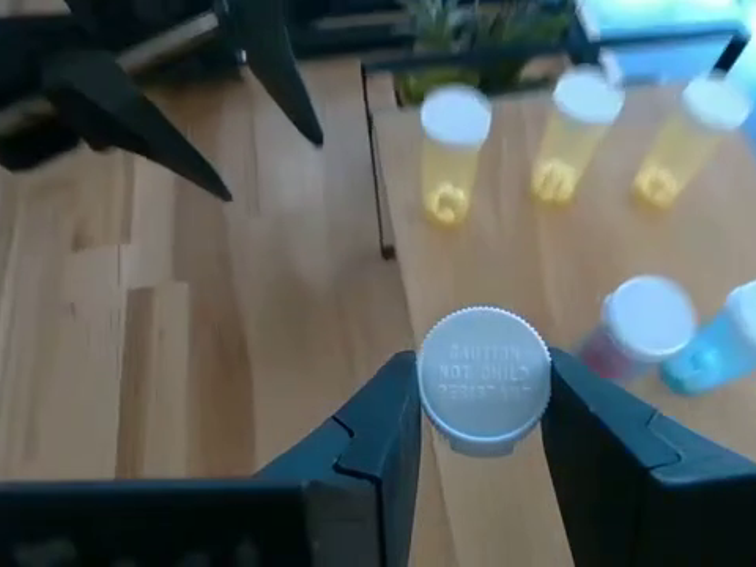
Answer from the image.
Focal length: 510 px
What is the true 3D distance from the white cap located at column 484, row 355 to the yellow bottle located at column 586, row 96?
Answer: approximately 14.1 cm
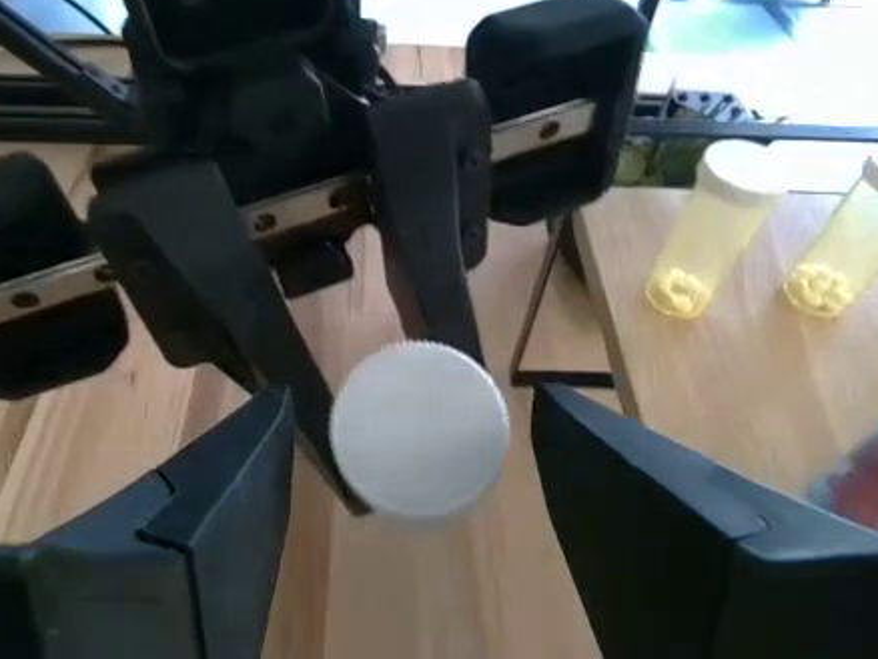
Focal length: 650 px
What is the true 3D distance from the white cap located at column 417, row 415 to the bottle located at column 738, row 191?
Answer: approximately 15.4 cm
